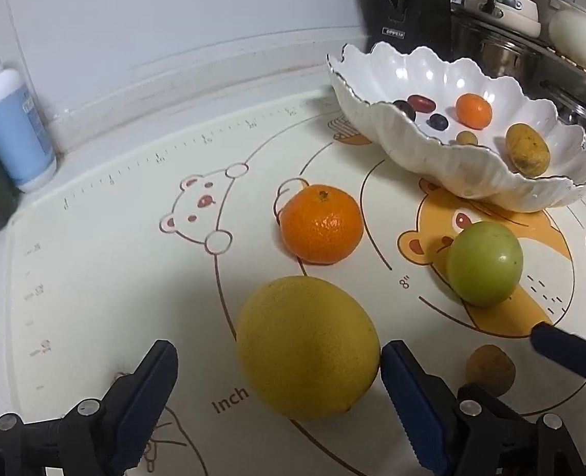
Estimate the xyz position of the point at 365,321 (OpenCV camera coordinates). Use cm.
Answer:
(2.7, 3.0, 11.2)

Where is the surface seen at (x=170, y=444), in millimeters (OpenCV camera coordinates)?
(-55, 94, 113)

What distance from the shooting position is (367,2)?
1.435 ft

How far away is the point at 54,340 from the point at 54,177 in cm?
20.7

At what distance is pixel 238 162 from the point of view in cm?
25.8

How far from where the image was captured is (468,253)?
0.15m

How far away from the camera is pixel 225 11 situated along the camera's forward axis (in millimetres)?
330

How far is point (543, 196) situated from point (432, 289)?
0.344ft

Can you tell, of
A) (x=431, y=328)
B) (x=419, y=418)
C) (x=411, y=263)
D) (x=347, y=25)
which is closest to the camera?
(x=419, y=418)

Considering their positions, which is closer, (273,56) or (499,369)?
(499,369)

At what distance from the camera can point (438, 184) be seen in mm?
219

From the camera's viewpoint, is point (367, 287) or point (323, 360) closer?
point (323, 360)

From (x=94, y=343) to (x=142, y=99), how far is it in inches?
11.92

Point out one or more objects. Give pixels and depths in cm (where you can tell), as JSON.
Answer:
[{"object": "white scalloped bowl", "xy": [390, 117], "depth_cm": 18.5}, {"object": "large yellow citrus", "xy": [307, 345], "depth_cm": 9.8}, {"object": "cartoon-bear baking mat", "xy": [102, 271], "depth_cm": 18.1}, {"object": "small brown fruit", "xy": [489, 368], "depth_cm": 11.9}, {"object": "green apple", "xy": [484, 262], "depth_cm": 14.4}, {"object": "blue pump bottle", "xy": [12, 122]}]

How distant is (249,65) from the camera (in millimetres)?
391

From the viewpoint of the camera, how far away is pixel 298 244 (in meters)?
0.17

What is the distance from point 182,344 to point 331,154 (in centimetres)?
19.6

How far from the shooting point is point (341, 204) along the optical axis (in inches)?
6.67
